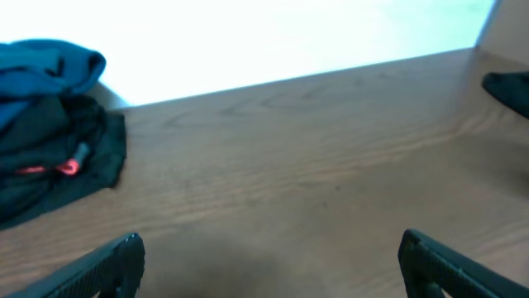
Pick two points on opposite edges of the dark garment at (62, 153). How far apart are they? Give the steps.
Physical size ≈ 13.9 cm
Opposite edges: (62, 98), (62, 205)
Size in the image = 205 − 98 = 107 px
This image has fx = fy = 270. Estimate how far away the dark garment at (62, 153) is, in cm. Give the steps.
Depth = focal length × physical size / size in the image = 270 × 13.9 / 107 = 35.1 cm
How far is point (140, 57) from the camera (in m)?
0.520
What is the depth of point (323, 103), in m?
0.579
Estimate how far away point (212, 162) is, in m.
0.420
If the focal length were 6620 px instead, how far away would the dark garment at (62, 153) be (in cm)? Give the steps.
Depth = focal length × physical size / size in the image = 6620 × 13.9 / 107 = 860.0 cm
